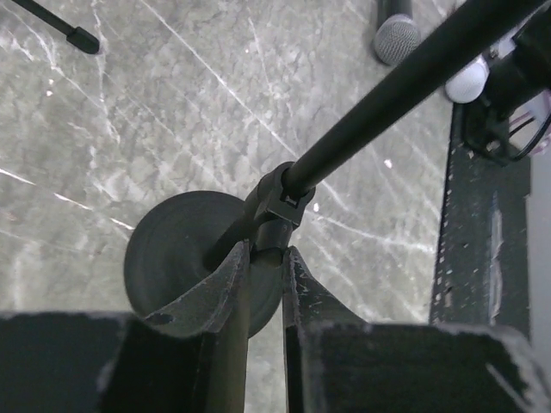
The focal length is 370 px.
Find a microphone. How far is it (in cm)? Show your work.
Position in the image: (397, 39)
Edges: (376, 32), (420, 32)
Size in the image = 420 - 376 = 44 px
Real size: about 4.8 cm
Depth = focal length * real size / size in the image = 370 * 4.8 / 44 = 40.4 cm
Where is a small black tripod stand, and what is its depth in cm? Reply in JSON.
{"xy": [80, 38], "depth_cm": 28.7}
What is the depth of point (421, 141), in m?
0.419
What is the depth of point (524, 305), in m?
0.380
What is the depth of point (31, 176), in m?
0.250
